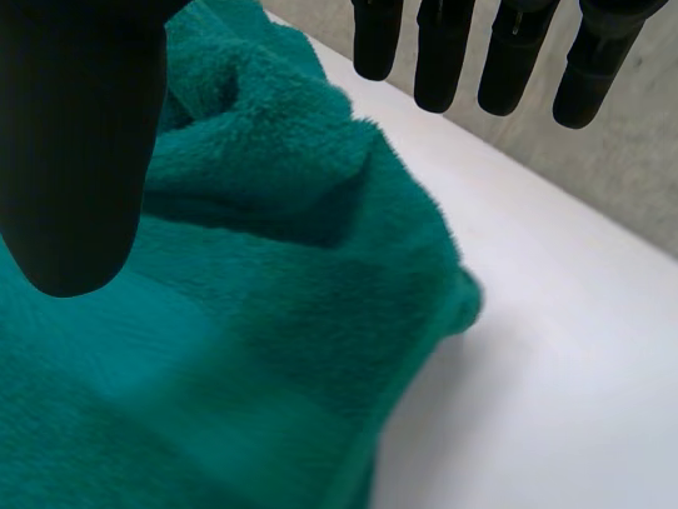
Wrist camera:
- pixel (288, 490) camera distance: 160 mm.
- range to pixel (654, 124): 493 mm.
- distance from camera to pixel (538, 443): 211 mm.
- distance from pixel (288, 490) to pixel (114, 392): 67 mm.
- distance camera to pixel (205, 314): 205 mm.
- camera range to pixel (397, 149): 455 mm.
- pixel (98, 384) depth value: 170 mm.
